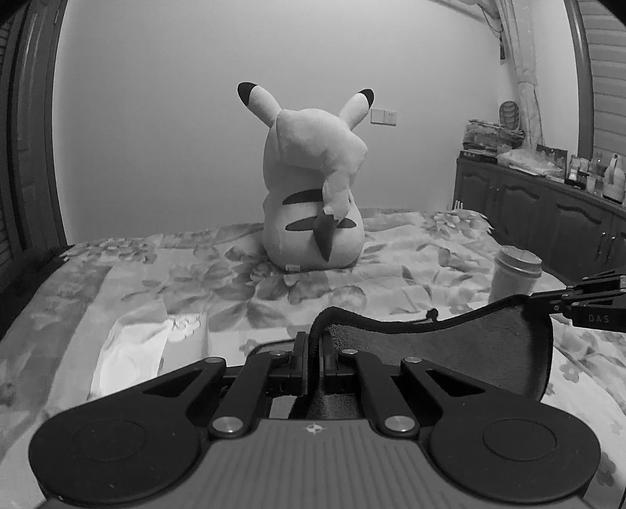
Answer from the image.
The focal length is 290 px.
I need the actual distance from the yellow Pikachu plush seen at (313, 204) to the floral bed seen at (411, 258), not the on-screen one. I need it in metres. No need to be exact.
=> 0.30
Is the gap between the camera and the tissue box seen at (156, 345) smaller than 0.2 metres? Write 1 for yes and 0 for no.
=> 0
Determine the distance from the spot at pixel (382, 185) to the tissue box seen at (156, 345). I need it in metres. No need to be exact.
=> 1.69
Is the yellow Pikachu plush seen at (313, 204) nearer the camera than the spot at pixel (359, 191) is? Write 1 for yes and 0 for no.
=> 1
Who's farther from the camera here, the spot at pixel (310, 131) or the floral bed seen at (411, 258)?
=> floral bed seen at (411, 258)
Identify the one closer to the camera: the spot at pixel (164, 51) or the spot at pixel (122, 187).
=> spot at pixel (164, 51)
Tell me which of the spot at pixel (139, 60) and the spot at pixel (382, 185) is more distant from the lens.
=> spot at pixel (382, 185)
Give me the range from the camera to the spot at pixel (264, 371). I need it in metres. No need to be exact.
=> 0.09
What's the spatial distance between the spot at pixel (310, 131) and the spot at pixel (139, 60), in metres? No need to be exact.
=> 1.39
